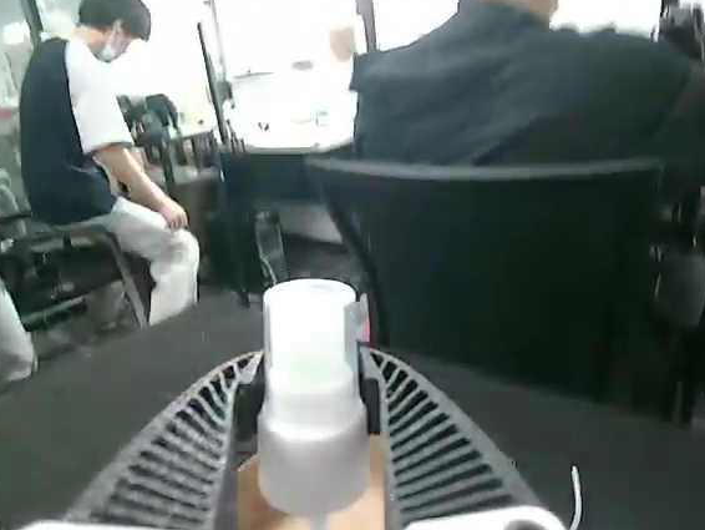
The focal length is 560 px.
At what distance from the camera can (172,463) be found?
9.3 centimetres

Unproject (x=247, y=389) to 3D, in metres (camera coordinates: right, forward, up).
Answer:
(-0.022, 0.118, -0.026)

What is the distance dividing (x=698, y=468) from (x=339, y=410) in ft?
1.185

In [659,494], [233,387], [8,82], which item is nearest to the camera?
[233,387]

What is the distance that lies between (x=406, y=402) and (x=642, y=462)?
0.351 m

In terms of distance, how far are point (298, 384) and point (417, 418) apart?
28mm

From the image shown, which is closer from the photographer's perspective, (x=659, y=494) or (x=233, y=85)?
(x=659, y=494)

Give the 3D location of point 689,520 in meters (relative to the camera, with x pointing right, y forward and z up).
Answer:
(0.207, 0.340, -0.157)

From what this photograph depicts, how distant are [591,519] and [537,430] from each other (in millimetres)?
82

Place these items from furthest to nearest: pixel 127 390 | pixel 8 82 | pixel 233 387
1. pixel 8 82
2. pixel 127 390
3. pixel 233 387

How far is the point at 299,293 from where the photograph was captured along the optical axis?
0.397 feet

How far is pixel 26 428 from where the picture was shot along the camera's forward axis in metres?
0.506

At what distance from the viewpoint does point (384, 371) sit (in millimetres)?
125

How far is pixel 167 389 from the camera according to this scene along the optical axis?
1.748 feet

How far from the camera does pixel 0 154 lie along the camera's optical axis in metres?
2.736

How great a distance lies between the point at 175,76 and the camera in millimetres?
2982

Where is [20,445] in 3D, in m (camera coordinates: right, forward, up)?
(-0.284, 0.485, -0.155)

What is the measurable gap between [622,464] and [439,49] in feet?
1.743

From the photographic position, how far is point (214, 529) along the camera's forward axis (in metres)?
0.081

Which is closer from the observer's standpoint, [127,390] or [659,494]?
[659,494]

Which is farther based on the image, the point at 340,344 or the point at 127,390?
the point at 127,390

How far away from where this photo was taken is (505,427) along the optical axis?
0.431 m

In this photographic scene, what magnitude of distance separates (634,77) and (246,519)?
1.812 ft
